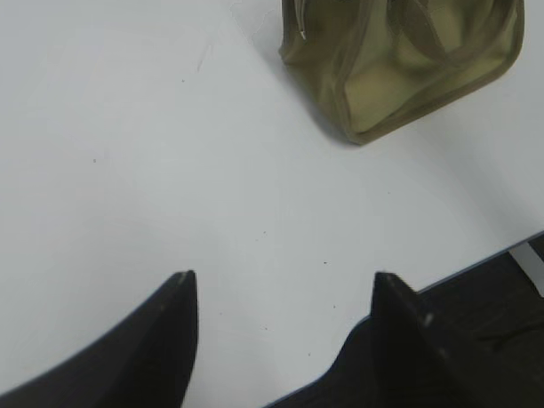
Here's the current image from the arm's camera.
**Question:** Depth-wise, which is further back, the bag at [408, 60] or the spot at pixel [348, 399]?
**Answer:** the bag at [408, 60]

